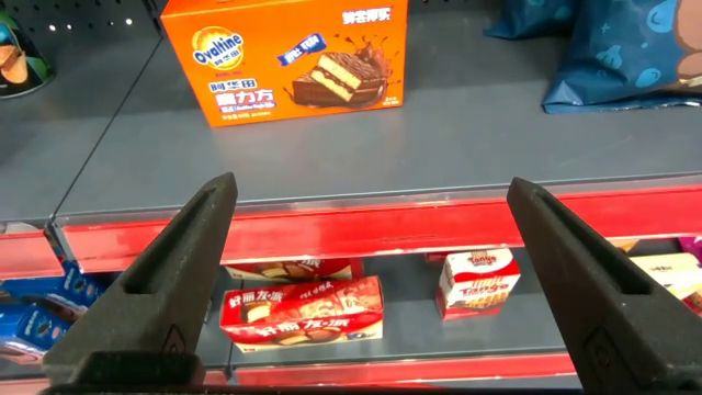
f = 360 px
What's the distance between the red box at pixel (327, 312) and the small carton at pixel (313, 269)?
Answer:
My estimate is 110 millimeters.
